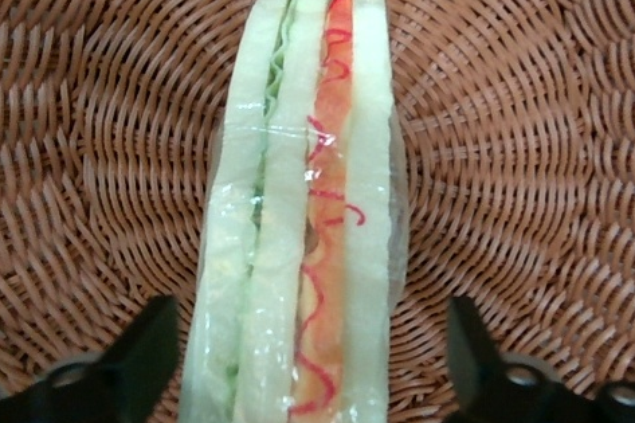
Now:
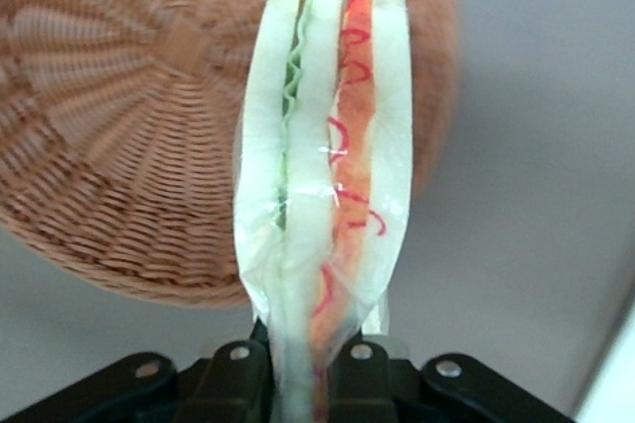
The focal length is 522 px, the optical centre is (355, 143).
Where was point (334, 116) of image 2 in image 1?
moved
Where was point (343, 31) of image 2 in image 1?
moved
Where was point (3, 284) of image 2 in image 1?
out of view
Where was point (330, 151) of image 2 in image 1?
moved
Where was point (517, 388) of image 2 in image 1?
on the gripper
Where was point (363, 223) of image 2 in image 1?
moved
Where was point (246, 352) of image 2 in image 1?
on the gripper
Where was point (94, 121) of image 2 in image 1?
[146, 202]
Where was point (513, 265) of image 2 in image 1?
out of view
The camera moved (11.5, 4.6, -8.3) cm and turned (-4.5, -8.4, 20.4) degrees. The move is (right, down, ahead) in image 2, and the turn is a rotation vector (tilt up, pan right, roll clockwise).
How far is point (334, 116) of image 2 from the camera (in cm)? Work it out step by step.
Match in image 1: it moved, so can't triangulate
Depth by eye ≈ 14.1 cm
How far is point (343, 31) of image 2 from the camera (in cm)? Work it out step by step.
Match in image 1: it moved, so can't triangulate
Depth by eye ≈ 15.8 cm
